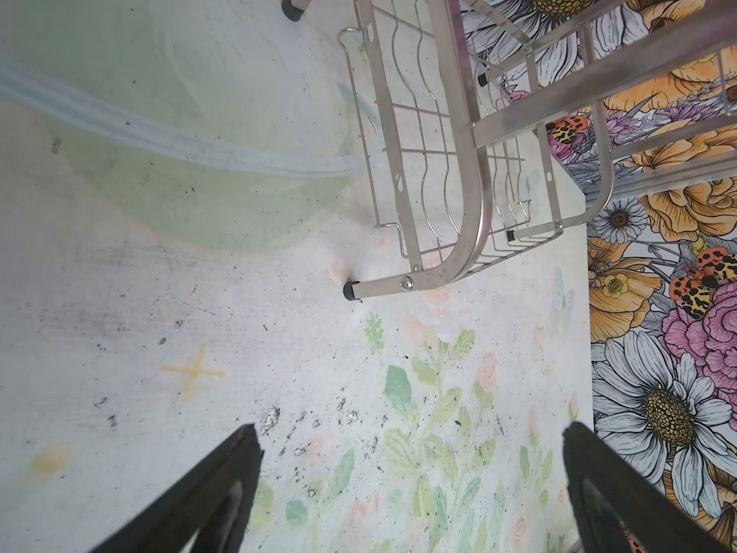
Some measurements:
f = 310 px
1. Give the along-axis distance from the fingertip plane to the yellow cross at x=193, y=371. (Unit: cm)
The yellow cross at x=193, y=371 is 8.3 centimeters ahead.
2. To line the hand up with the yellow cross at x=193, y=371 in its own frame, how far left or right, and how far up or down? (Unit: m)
In the gripper frame, pointing the fingers straight at the yellow cross at x=193, y=371 calls for a shift of 0.133 meters left and 0.052 meters down.
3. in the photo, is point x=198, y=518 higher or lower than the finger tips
In the photo, point x=198, y=518 appears lower than the finger tips.
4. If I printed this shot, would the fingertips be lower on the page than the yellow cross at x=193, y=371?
Yes.
